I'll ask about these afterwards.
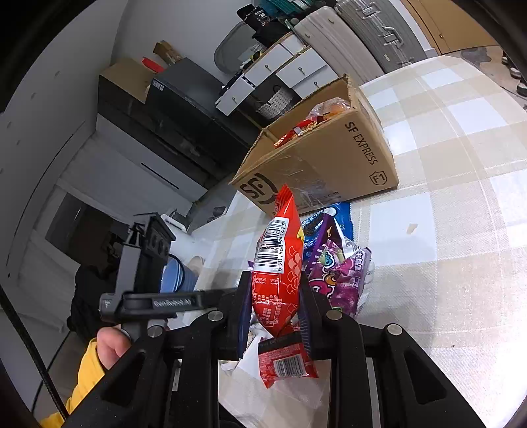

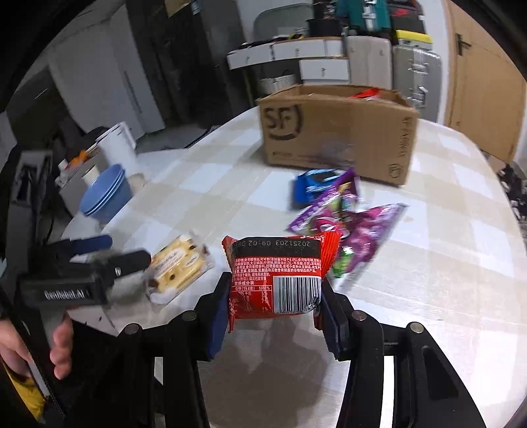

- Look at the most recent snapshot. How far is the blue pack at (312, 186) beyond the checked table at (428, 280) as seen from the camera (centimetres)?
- 8.4cm more distance.
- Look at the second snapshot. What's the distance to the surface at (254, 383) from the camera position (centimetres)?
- Maybe 12.9cm.
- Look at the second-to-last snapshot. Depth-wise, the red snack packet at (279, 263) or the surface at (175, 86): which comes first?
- The red snack packet at (279, 263) sits closer.
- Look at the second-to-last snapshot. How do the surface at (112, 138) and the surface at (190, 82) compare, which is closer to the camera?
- That would be the surface at (190, 82).
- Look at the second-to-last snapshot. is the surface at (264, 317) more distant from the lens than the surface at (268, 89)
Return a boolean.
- False
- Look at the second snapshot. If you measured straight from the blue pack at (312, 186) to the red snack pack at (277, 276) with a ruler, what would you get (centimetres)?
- About 15.6cm apart.
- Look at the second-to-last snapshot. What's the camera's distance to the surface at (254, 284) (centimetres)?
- It's 10.7cm away.
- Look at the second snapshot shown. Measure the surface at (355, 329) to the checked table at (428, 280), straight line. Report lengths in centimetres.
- Around 14.3cm.
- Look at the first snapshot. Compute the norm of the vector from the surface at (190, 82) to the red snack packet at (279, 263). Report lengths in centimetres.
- They're about 222.9cm apart.
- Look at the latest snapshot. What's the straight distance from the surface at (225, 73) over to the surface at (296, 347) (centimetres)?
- roughly 205.3cm
